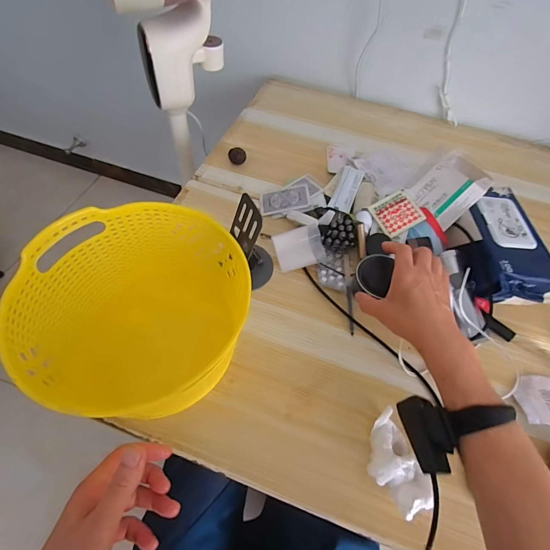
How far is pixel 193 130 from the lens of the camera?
0.72 meters

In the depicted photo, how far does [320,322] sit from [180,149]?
50.4cm

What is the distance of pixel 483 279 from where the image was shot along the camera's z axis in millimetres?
465

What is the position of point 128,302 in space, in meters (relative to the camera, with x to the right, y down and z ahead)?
(-0.196, 0.037, 0.455)

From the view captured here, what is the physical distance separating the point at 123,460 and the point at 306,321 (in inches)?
10.52

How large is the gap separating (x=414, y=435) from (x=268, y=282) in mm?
269

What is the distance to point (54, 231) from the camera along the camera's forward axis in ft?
1.22

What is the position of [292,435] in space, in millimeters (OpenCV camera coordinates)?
(20, 189, 401)

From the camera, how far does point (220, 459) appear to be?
1.255ft

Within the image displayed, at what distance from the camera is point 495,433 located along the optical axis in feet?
0.94

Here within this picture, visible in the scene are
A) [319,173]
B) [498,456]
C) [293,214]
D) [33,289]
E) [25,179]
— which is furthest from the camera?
[25,179]

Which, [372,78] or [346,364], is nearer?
[346,364]

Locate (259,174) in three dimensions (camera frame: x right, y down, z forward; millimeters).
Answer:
(-29, -184, 627)

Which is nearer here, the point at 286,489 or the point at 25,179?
the point at 286,489

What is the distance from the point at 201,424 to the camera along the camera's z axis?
0.40 meters

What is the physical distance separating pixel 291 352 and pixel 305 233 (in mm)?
177

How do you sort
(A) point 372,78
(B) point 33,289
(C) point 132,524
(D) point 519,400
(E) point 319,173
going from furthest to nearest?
(A) point 372,78, (E) point 319,173, (D) point 519,400, (B) point 33,289, (C) point 132,524

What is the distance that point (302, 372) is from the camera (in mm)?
438

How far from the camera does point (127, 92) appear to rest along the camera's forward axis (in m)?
1.19

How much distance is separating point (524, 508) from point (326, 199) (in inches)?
17.73

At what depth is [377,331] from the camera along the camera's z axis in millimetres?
466

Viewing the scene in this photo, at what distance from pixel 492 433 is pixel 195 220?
0.37 meters

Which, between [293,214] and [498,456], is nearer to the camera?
[498,456]
